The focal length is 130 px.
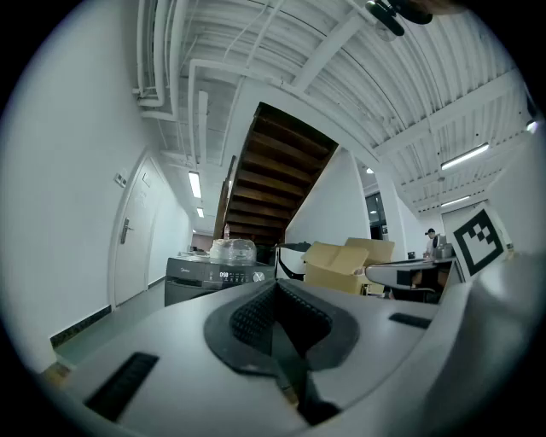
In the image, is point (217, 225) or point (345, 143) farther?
point (217, 225)

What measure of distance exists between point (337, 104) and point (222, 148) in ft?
5.411

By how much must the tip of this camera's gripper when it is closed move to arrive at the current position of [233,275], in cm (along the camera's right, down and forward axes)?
(-21.4, 24.4, 49.7)

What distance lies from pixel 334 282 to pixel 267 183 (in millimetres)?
1545

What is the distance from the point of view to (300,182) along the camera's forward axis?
205.6 cm

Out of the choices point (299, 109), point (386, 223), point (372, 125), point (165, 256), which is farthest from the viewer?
point (165, 256)

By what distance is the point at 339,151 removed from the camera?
1.741 meters

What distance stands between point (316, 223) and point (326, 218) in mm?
191

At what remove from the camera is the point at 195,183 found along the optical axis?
242.6 centimetres

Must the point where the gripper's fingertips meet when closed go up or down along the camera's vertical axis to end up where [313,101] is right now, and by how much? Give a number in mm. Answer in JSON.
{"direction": "up", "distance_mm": 1271}

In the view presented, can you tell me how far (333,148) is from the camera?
166.6 centimetres

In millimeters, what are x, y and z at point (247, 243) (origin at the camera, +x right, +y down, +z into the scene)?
(-323, 332, 1564)

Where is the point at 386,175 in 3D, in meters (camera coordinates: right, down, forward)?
(1.913, -0.713, 1.727)

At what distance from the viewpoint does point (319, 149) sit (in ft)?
5.544

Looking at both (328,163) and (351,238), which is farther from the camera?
(328,163)

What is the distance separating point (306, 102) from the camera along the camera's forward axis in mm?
1043

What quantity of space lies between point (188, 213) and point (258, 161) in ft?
12.033

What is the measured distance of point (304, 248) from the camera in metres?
1.665

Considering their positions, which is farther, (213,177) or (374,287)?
(213,177)

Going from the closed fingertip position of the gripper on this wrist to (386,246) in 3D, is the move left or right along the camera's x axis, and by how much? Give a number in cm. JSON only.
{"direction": "right", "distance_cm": 108.2}

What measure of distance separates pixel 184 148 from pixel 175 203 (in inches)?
66.54

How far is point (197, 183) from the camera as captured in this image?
238.8 cm

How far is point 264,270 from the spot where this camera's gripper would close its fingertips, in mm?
626

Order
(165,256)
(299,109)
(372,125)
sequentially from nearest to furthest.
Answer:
(299,109) → (372,125) → (165,256)

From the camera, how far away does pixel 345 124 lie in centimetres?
124.4

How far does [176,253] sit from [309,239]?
3.711 m

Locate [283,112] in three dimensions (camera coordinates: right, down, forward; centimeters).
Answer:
(11.8, -125.7, 128.7)
